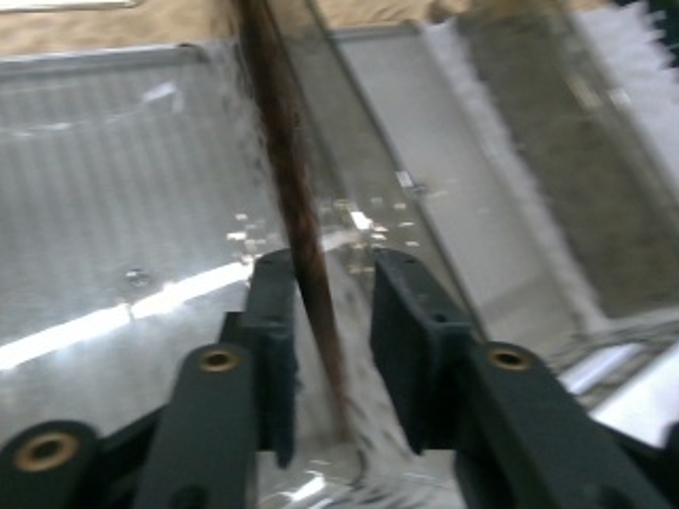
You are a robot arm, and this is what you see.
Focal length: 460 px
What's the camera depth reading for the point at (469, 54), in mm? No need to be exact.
About 336 mm.
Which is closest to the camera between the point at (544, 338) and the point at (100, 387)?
The point at (100, 387).
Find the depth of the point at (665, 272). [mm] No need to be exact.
About 269 mm.
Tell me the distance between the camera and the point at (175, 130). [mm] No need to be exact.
About 239 mm.
